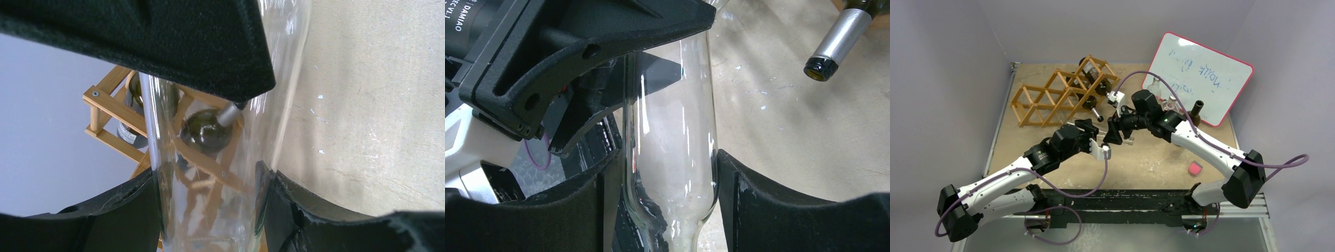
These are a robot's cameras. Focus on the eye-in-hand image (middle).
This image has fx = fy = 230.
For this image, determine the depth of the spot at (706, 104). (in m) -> 0.138 metres
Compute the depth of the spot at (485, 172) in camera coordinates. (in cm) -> 11.4 centimetres
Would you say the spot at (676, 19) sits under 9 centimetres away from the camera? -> nope
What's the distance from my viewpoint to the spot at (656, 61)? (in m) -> 0.138 metres
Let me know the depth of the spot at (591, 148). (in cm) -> 41.6 centimetres
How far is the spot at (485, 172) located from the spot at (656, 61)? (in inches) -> 4.3 inches
